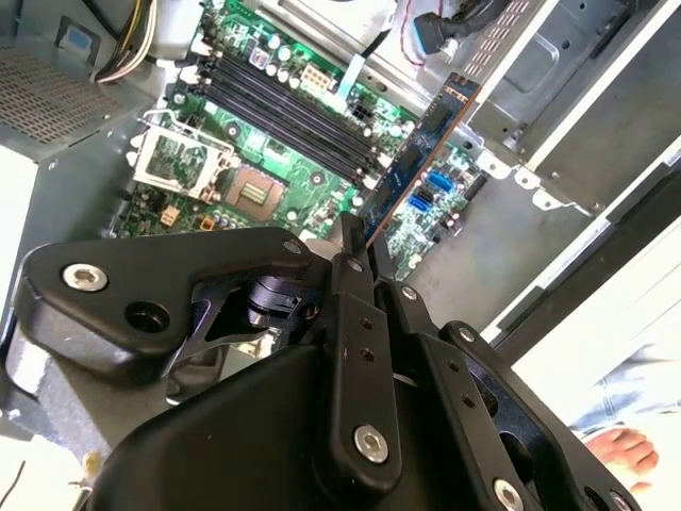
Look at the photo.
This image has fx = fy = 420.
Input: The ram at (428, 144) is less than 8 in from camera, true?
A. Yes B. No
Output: A. Yes
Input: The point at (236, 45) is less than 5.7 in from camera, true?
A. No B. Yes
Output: A. No
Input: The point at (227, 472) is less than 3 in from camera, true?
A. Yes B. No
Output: A. Yes
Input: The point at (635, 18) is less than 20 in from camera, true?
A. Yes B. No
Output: A. Yes
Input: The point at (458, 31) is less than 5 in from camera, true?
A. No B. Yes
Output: A. No
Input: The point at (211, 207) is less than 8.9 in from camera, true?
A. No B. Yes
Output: A. No
